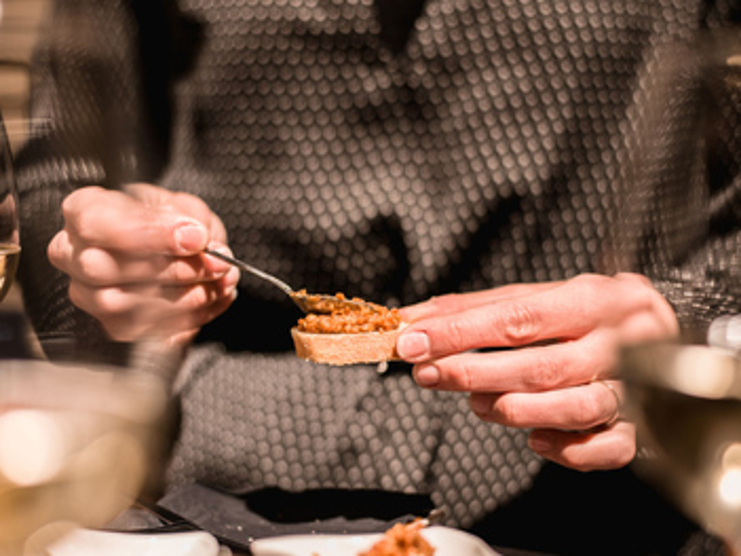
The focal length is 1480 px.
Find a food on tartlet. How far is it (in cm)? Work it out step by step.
Position in the image: (349, 335)
Edge pixels: (294, 339), (402, 328)
Size in the image = √((402 − 294)² + (339 − 328)²) = 109 px
Real size ≈ 5.9 cm
Depth = focal length × real size ÷ size in the image = 1480 × 5.9 ÷ 109 = 80.1 cm
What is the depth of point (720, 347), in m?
0.539
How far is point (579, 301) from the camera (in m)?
0.789
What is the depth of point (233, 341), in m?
0.977
